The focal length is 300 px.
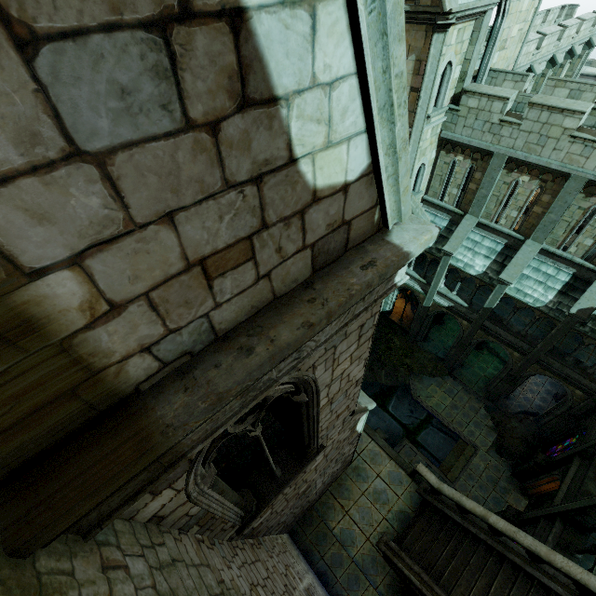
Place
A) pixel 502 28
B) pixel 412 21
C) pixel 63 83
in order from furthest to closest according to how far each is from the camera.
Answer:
pixel 502 28 > pixel 412 21 > pixel 63 83

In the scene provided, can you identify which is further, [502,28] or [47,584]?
[502,28]

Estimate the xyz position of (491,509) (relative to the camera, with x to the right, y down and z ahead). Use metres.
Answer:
(10.84, 11.89, 16.72)

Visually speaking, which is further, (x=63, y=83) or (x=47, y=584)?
(x=47, y=584)

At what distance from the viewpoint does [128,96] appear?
1068 mm

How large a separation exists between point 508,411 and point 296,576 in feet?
60.3

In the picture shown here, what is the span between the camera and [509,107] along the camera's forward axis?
13.1 m

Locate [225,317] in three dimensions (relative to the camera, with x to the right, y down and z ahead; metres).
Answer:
(-0.50, 0.13, 2.08)

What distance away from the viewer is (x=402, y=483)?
12.4 metres

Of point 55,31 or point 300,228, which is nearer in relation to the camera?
point 55,31

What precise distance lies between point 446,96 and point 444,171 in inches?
146

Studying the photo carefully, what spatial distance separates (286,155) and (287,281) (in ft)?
3.12

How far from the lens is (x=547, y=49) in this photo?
18641 mm

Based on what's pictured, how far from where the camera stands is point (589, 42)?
875 inches

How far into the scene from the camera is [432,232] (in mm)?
2896

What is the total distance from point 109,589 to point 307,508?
39.1 ft

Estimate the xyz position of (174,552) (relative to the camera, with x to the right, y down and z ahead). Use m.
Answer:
(-1.32, 2.73, 3.19)

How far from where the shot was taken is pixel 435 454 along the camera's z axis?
18.9 m

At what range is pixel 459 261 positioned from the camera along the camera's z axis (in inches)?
679

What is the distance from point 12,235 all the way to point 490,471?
929 inches

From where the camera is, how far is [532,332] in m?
16.8

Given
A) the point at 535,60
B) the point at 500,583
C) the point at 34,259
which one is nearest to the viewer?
the point at 34,259

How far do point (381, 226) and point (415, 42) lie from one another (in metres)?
14.1
